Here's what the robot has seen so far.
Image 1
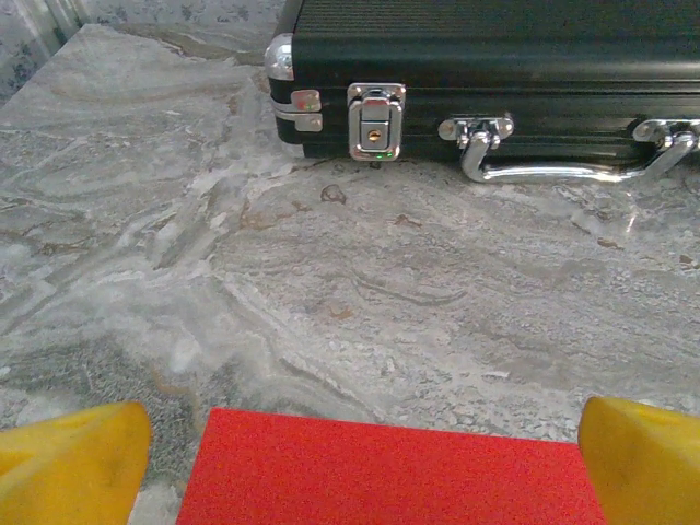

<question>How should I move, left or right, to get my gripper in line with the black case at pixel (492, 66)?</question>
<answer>Right.</answer>
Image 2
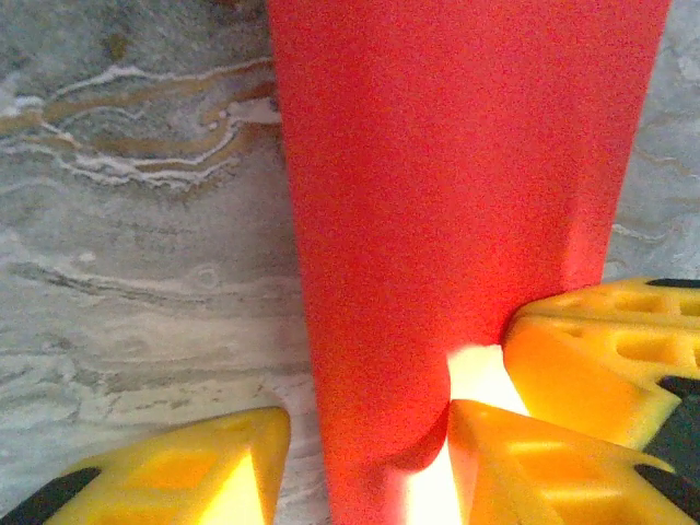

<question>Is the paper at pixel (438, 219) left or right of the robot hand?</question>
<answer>Confirmed: right.</answer>
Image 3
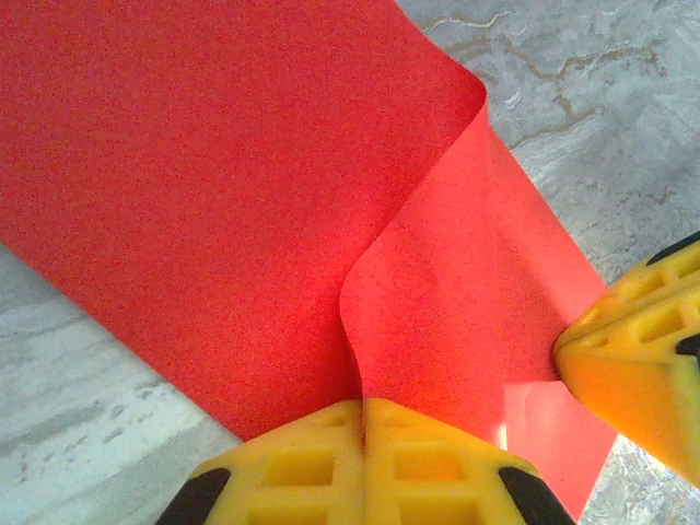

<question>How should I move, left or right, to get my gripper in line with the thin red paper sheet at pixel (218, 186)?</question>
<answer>Should be left.</answer>
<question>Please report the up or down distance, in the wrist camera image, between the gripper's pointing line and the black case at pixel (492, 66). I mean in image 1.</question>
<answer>About 6.9 cm up.</answer>
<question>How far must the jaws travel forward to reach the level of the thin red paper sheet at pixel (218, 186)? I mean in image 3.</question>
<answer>Approximately 1.5 cm.</answer>
